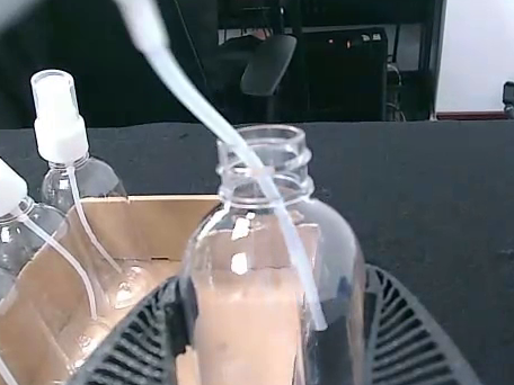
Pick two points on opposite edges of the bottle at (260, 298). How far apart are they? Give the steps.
Real size ≈ 4.1 cm
Endpoints: (185, 298), (363, 298)
Size in pixels = 363 - 185 = 178 px
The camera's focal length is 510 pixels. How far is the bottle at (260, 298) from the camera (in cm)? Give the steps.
Distance from the camera = focal length × real size / size in pixels = 510 × 4.1 / 178 = 11.7 cm
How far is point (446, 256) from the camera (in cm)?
31.6
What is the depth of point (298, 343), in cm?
11.4
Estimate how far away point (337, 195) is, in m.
0.376
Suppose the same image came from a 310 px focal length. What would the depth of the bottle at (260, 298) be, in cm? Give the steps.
Distance from the camera = focal length × real size / size in pixels = 310 × 4.1 / 178 = 7.1 cm
